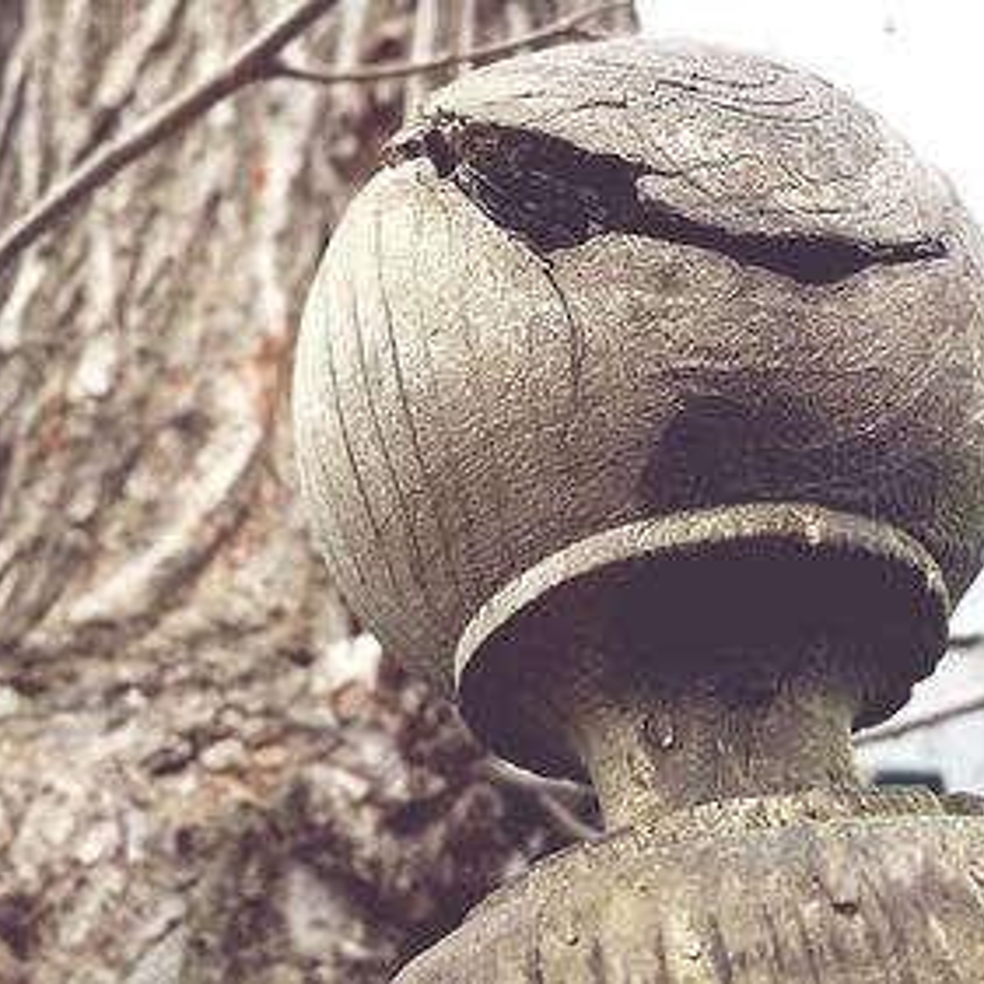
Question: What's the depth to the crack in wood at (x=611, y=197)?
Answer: 44.6 centimeters

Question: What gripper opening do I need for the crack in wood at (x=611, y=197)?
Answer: 1.0 centimeters

